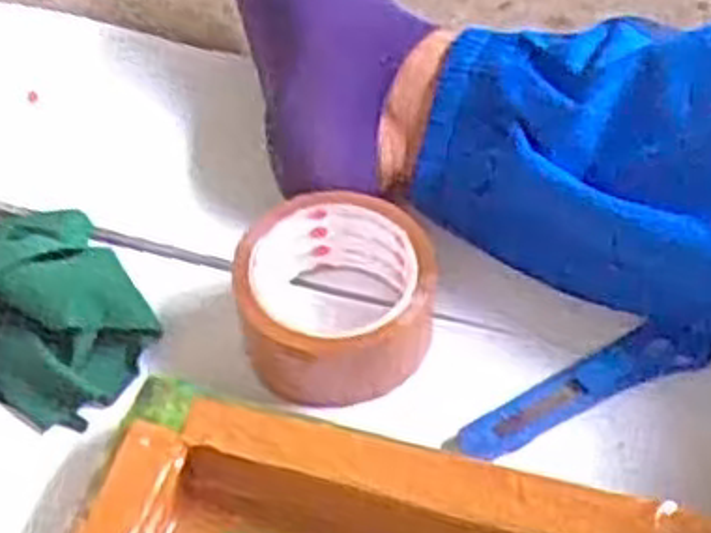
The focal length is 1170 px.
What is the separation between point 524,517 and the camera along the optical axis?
48.4cm

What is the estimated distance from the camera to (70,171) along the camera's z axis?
0.664 m

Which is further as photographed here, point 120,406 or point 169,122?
point 169,122

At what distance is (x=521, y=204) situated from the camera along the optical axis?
1.894 feet

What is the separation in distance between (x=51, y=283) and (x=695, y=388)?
0.311m

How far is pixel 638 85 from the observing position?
1.780 ft

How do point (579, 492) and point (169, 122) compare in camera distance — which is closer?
point (579, 492)

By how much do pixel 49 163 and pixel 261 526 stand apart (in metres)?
0.271

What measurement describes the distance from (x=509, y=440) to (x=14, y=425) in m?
0.236

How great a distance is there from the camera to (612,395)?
55.7 cm

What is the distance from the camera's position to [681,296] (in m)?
0.555

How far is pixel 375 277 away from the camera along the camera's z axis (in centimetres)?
59.9

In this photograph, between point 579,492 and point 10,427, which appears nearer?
point 579,492

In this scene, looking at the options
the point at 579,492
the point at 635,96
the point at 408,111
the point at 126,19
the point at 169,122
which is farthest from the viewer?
the point at 126,19

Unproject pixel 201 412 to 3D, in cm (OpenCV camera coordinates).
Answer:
(-6.9, 6.5, 52.0)

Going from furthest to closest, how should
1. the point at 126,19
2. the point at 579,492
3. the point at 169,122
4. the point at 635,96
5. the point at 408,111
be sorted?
the point at 126,19 > the point at 169,122 > the point at 408,111 > the point at 635,96 > the point at 579,492

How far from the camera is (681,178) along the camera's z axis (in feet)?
1.742

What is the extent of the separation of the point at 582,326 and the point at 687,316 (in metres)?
0.051

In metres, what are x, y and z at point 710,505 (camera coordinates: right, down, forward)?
(0.163, 0.110, 0.547)

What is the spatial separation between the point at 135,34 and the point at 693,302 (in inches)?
14.72

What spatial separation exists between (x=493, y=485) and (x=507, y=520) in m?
0.017

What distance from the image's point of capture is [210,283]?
23.93 inches

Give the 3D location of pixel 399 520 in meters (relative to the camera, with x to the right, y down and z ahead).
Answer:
(0.019, 0.108, 0.501)
